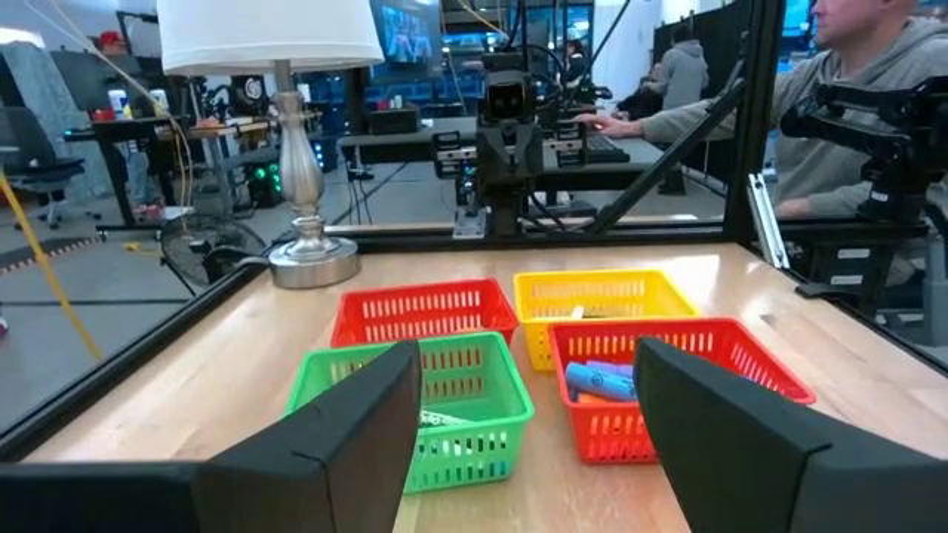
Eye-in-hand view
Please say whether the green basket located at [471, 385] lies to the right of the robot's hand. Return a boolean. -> false
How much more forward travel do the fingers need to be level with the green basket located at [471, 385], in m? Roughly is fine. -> 0.23
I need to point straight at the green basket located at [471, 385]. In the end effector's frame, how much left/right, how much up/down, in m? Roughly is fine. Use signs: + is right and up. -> (-0.02, -0.16)
